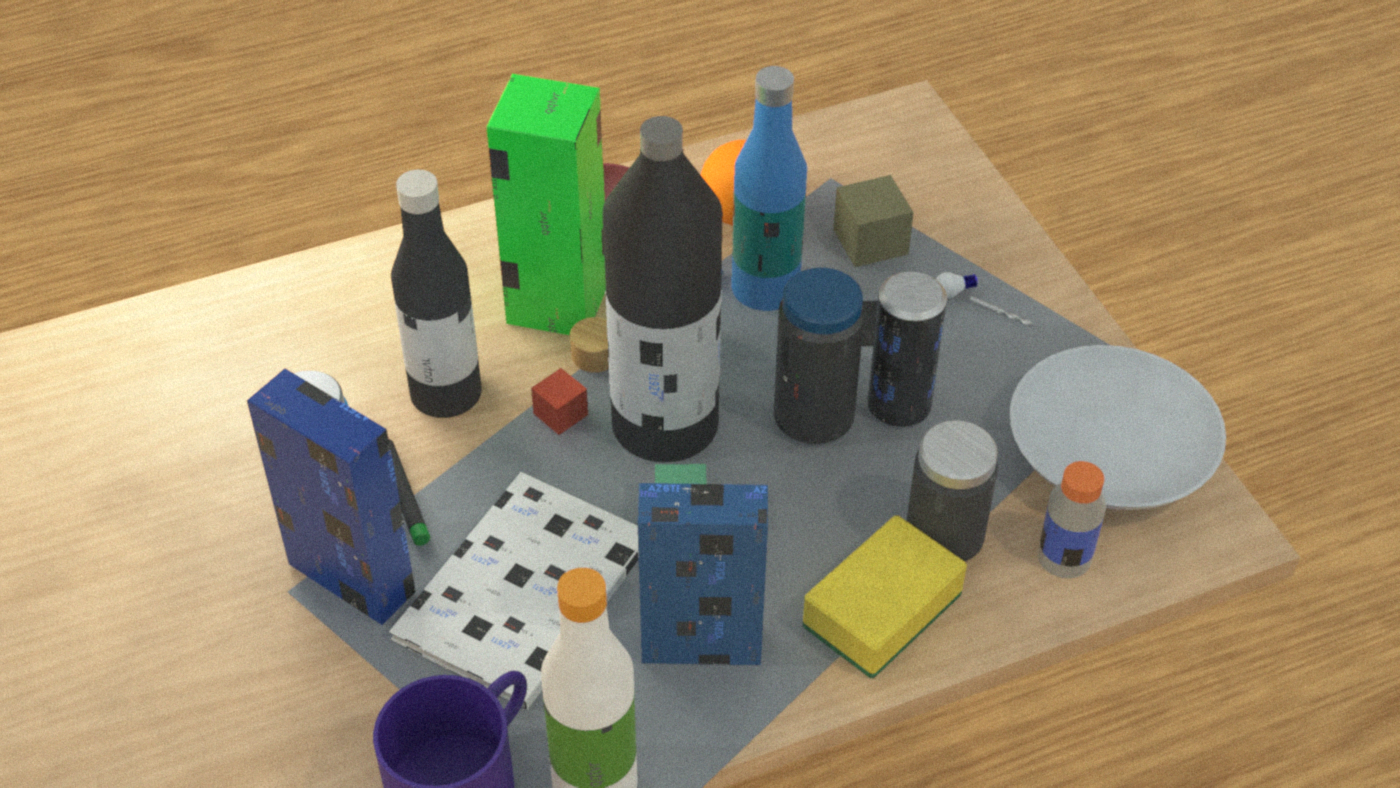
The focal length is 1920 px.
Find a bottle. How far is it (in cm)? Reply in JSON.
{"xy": [1073, 521], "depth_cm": 142.0}
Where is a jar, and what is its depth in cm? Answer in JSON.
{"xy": [954, 486], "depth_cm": 140.3}
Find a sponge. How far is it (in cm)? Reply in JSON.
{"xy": [883, 596], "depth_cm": 140.8}
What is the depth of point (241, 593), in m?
1.456
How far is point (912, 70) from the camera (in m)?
2.879
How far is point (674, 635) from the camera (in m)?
1.387
